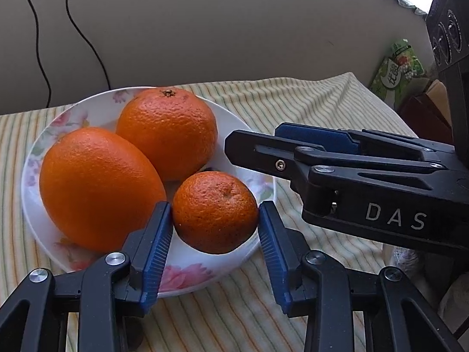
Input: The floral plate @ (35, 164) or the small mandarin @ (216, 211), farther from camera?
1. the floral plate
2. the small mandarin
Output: 1. the floral plate
